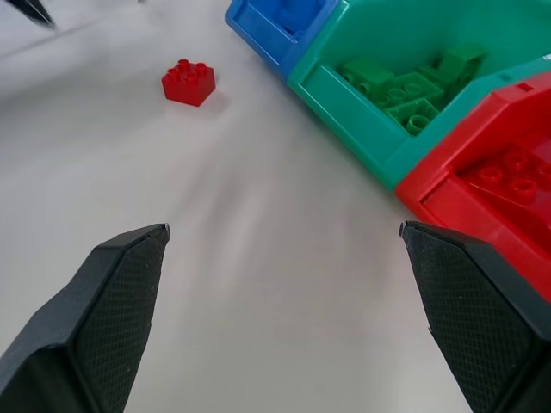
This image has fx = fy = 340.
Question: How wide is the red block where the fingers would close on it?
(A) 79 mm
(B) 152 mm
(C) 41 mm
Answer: C

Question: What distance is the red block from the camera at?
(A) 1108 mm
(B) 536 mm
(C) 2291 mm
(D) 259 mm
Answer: D

